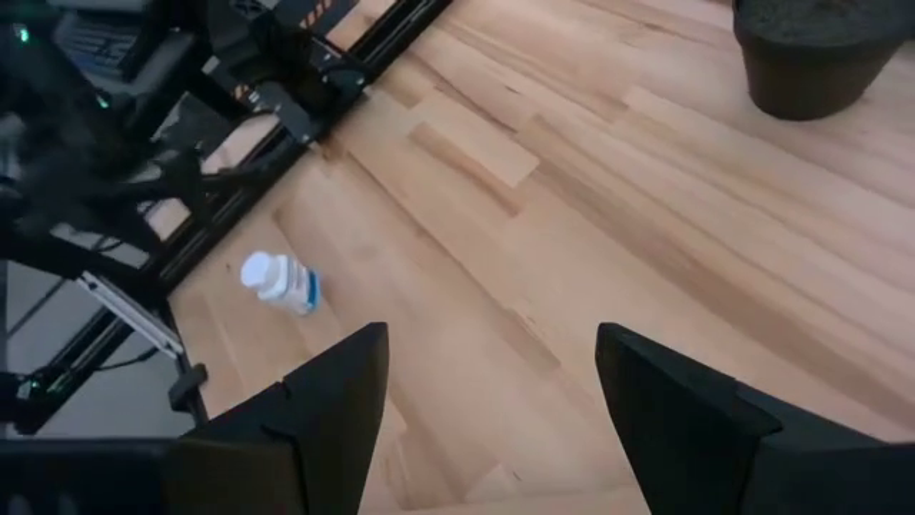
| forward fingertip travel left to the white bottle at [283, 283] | 35.1 centimetres. |
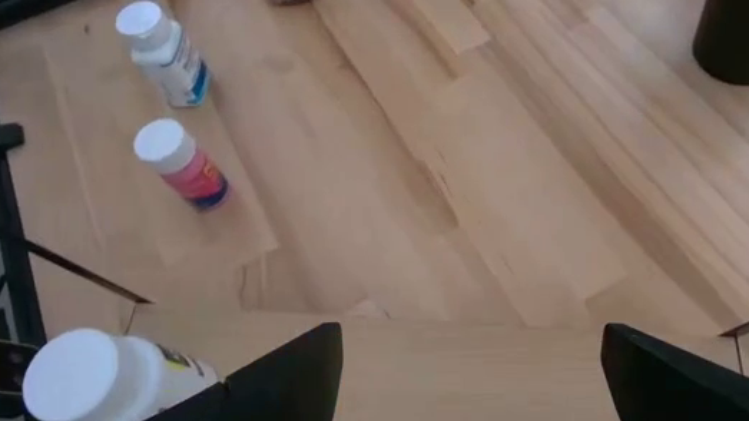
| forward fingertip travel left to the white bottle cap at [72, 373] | 8.4 centimetres. |
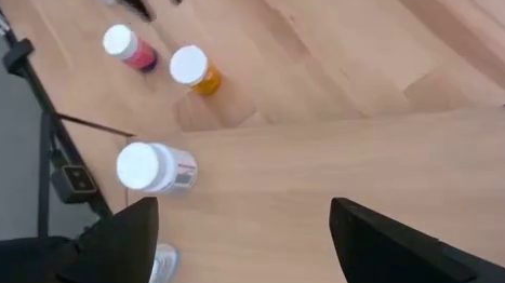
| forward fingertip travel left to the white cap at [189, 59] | 31.4 centimetres. |
